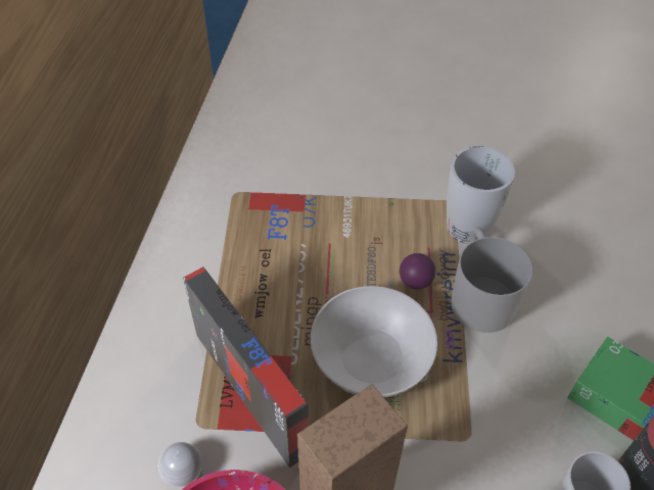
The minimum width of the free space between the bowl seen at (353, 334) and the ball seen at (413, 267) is 1.2 inches.
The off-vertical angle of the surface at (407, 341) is 54°.
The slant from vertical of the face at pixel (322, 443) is 90°.
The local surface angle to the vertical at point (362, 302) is 38°.
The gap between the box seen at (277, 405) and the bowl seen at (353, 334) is 2.1 inches.
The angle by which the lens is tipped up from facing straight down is 37°.
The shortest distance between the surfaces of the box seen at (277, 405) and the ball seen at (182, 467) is 2.7 inches.
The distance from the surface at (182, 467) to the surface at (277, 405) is 4.9 inches.
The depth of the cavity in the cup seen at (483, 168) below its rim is 4.0 inches.
